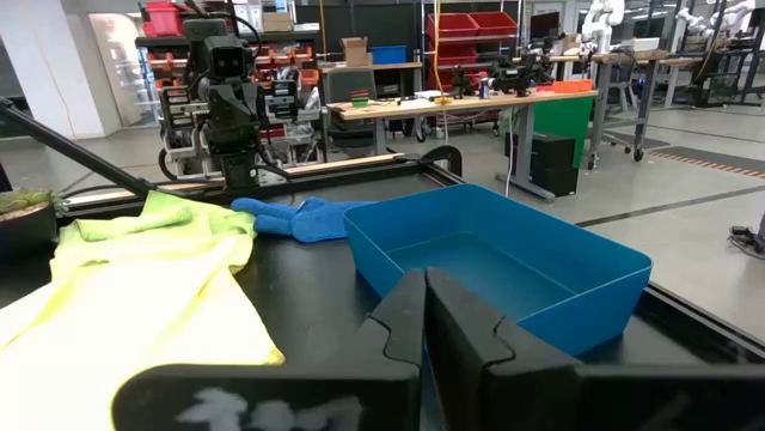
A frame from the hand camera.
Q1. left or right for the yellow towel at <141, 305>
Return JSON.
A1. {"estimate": "left"}

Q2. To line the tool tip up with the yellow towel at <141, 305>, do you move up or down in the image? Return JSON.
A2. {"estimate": "down"}

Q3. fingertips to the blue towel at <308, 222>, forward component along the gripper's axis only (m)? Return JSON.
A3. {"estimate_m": 0.401}

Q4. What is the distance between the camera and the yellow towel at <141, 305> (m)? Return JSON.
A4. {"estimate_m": 0.391}

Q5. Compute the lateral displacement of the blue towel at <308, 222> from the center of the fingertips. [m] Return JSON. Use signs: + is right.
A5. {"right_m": -0.114}

